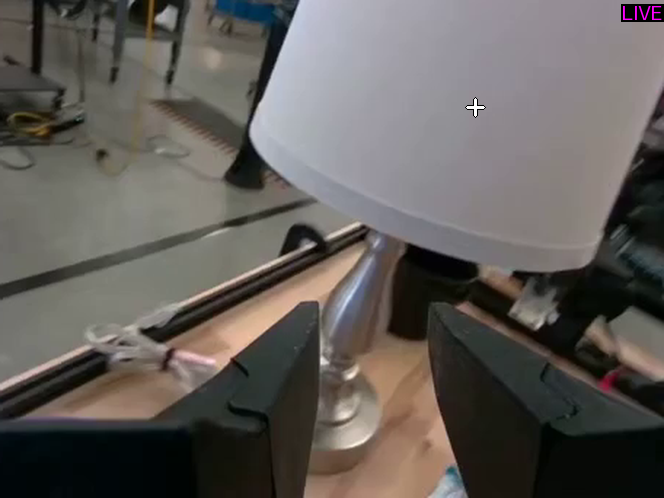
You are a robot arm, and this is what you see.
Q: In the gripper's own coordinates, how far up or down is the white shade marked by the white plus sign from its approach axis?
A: up: 1.5 inches
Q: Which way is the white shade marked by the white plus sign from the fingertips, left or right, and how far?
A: right: 2.2 inches
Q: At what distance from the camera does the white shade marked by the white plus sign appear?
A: 8.8 inches
